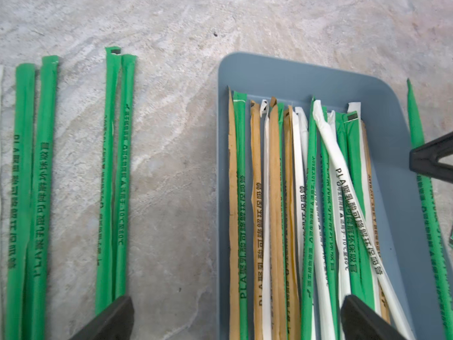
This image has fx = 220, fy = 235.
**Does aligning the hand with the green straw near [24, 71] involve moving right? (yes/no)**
no

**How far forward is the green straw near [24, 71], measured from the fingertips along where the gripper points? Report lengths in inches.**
Approx. 5.5 inches.

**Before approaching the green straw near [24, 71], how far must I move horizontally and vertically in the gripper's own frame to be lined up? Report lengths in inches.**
Left 7.0 inches; up 3.1 inches.

